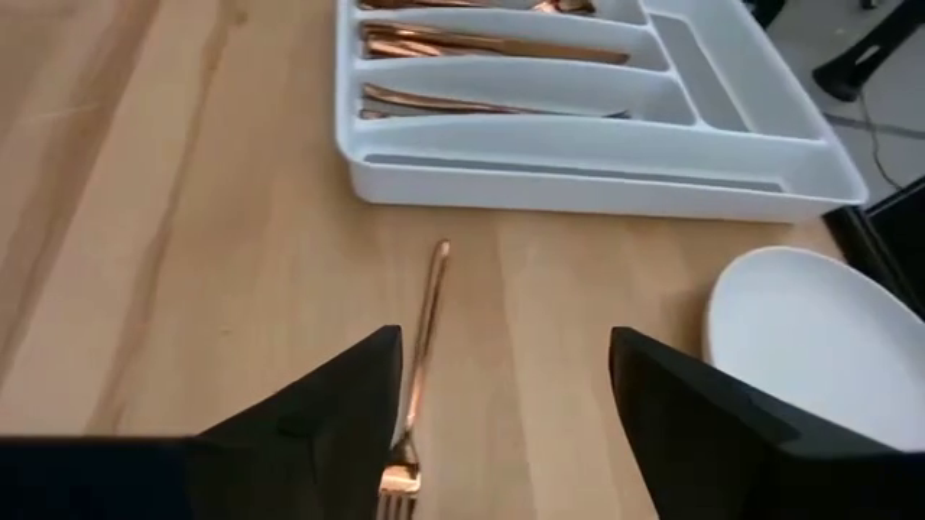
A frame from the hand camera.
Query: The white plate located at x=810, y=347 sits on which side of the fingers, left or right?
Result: For the white plate located at x=810, y=347, it's right.
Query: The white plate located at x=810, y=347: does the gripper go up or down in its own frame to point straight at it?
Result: It's down.
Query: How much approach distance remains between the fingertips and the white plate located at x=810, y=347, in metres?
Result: The white plate located at x=810, y=347 is 0.173 m ahead.
